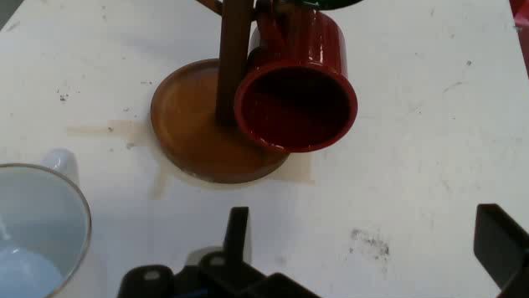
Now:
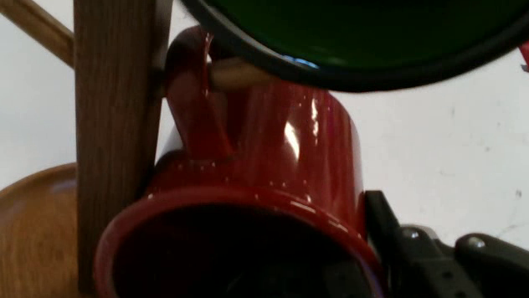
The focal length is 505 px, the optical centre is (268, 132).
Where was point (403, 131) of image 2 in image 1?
[394, 30]
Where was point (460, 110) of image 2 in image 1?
[438, 11]
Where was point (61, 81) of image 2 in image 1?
[176, 17]
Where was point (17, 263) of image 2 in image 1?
[182, 108]
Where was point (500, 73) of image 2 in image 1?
out of view
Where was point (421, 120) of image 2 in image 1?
[408, 21]
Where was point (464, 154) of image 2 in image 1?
[435, 41]
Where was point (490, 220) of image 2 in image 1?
[444, 80]
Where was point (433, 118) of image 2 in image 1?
[417, 19]
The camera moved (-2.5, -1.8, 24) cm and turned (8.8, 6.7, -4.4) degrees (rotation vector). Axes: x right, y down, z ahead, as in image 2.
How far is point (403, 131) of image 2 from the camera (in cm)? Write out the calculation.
Same point in image 1: (394, 30)
Lens distortion: small
Without the rotation = (394, 30) rotated by (-8.8, -6.7, 4.4) degrees = (335, 118)
Disparity in x = 335 - 403 = -68 px
Pixels from centre = 335 - 268 = 67 px
Depth = (focal length * move right - pixels from centre * move ahead) / disparity = (505 * (-2.5) - 67 * 24) / (-68) = (-1262.5 - 1608) / (-68) = -2870.5 / (-68) = 42.2 cm
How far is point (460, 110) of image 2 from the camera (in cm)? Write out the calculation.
Same point in image 1: (438, 11)
Lens distortion: small
Without the rotation = (438, 11) rotated by (-8.8, -6.7, 4.4) degrees = (377, 104)
Disparity in x = 377 - 460 = -83 px
Pixels from centre = 377 - 268 = 109 px
Depth = (focal length * move right - pixels from centre * move ahead) / disparity = (505 * (-2.5) - 109 * 24) / (-83) = (-1262.5 - 2616) / (-83) = -3878.5 / (-83) = 46.7 cm
